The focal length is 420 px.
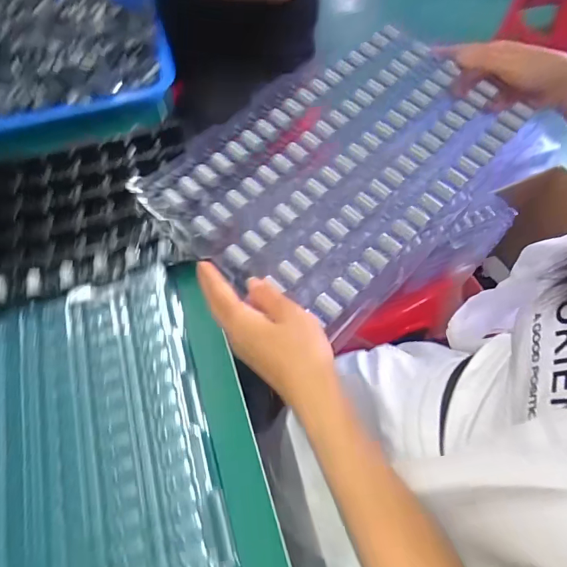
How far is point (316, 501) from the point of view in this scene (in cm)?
44.7

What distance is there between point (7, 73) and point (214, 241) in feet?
1.295

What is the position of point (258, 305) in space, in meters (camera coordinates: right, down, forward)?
(-0.018, 0.016, 0.306)

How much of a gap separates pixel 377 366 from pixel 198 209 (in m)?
0.272

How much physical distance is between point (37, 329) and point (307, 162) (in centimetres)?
30.0

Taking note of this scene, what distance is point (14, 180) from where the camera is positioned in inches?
18.55

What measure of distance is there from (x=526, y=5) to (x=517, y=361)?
200.0 cm

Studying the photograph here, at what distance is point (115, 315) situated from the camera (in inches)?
15.69

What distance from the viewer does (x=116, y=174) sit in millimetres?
481

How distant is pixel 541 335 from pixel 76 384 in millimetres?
364

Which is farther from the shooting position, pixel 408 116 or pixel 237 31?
pixel 237 31

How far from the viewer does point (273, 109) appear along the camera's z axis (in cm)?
42.0

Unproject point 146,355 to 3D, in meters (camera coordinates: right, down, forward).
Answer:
(-0.126, 0.066, 0.383)

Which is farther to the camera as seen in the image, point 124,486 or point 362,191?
point 362,191

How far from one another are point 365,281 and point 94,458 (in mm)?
267

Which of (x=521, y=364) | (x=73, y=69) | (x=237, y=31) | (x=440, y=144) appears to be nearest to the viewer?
(x=521, y=364)

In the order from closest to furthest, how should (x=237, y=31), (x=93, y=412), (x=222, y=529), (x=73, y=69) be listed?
(x=222, y=529)
(x=93, y=412)
(x=73, y=69)
(x=237, y=31)

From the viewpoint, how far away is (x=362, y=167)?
39.2 centimetres

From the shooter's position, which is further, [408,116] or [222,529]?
[408,116]

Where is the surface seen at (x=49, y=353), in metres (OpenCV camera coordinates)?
(-0.216, 0.065, 0.385)

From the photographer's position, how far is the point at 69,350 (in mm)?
384

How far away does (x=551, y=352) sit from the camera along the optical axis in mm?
238

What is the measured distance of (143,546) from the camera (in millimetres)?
316
